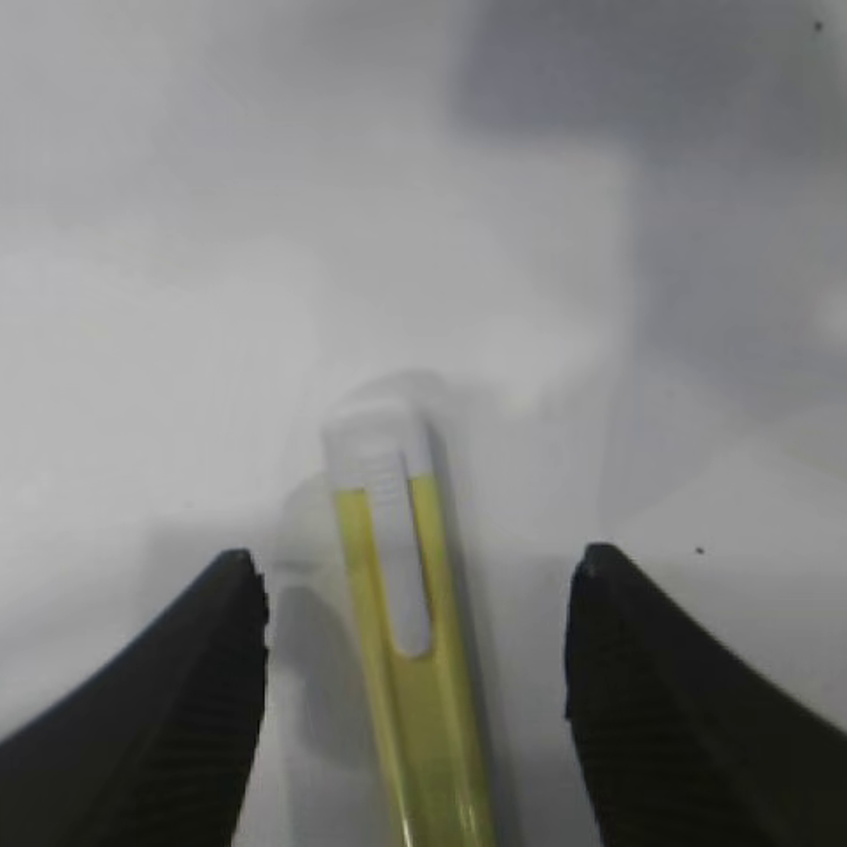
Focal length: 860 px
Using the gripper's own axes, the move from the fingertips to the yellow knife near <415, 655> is 0.0 centimeters right, 1.5 centimeters down and 0.0 centimeters forward.
